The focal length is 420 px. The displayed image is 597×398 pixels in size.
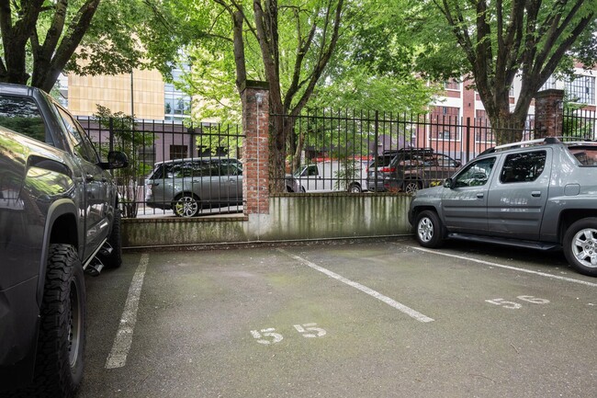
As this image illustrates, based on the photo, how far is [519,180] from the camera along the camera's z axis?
644cm

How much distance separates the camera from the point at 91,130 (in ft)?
24.9

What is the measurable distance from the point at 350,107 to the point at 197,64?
675 cm

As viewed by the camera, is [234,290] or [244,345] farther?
[234,290]

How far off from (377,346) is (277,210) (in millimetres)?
5356

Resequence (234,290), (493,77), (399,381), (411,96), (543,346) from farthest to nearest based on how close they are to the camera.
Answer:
(411,96), (493,77), (234,290), (543,346), (399,381)

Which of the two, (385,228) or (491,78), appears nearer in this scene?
(385,228)

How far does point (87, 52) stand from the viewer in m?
12.3

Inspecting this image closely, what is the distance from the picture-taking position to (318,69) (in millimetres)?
12047

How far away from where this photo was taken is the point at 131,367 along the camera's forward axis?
9.75ft

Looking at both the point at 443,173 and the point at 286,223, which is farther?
the point at 443,173

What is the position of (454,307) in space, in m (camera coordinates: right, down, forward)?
(1.60, 1.11, 4.30)

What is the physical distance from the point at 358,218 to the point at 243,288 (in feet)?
14.4

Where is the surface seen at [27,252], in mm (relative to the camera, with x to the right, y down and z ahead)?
(-1124, 221, 1733)

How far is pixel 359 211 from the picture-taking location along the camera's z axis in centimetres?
905

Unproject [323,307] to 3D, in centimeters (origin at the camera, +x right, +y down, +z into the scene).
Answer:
(26, 112, 434)

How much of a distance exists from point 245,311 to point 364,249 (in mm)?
4343

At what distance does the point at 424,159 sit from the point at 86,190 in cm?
871

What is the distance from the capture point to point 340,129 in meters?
9.16

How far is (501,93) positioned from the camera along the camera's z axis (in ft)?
32.2

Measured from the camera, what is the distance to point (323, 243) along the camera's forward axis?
8.81 m

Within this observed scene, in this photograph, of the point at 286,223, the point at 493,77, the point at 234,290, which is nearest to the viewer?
the point at 234,290

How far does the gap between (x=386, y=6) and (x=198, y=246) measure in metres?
8.39
